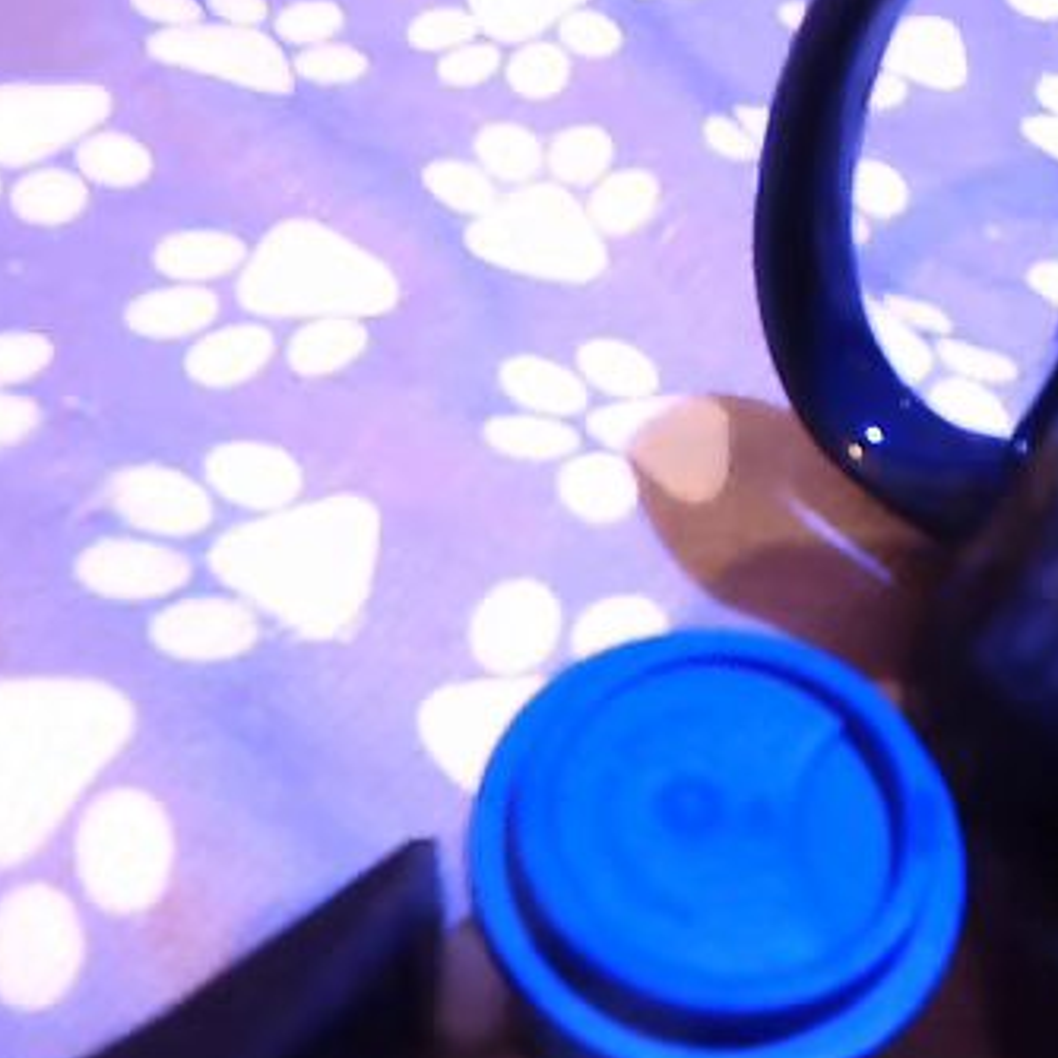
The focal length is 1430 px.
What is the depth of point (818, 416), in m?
0.17
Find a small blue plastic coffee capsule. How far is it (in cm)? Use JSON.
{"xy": [717, 872], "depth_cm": 10.0}
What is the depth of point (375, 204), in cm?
19.9
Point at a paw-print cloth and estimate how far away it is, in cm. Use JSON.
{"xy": [188, 216], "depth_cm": 19.2}
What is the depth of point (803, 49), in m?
0.14
